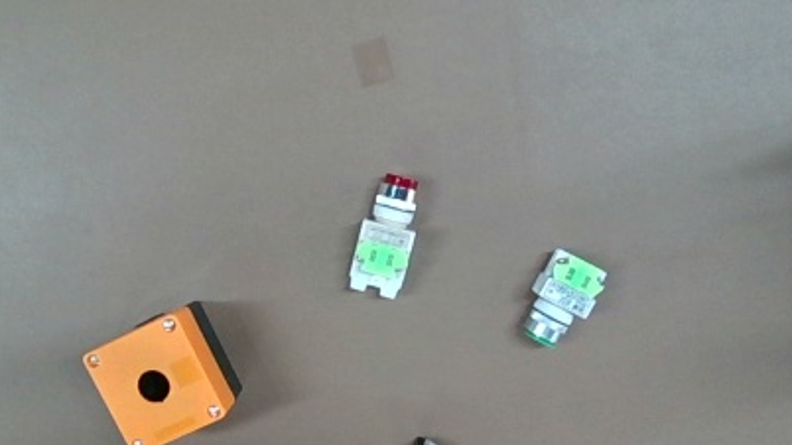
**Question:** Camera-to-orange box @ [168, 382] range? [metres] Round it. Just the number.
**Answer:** 0.52

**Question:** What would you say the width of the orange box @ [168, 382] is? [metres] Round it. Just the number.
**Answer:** 0.09

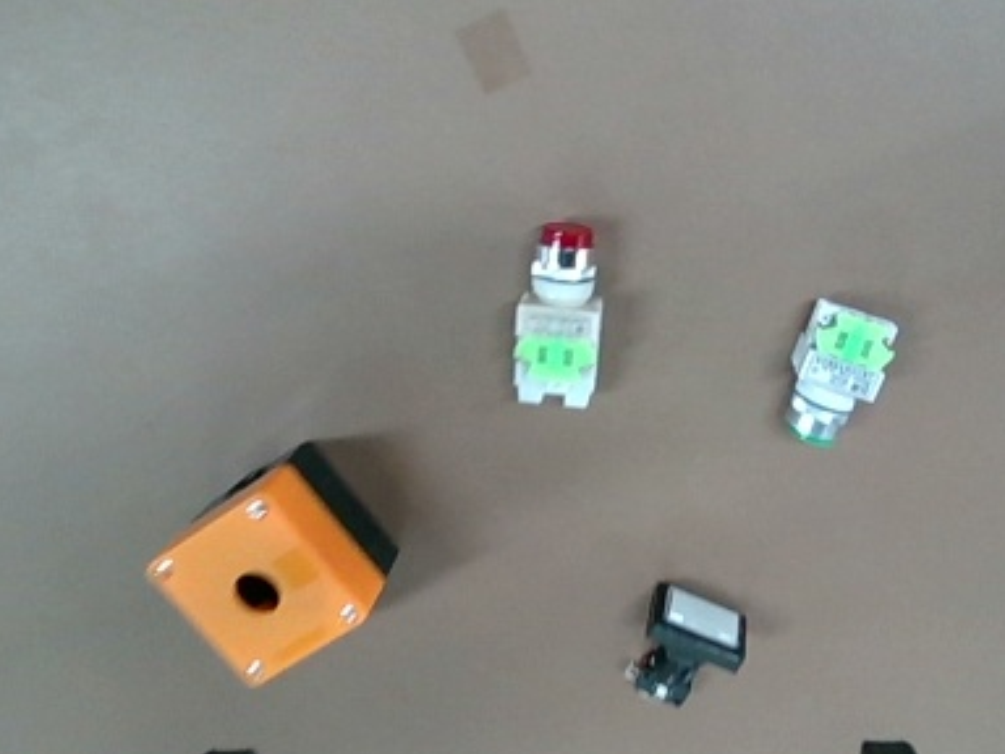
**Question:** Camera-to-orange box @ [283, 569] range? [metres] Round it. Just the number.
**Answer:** 0.46

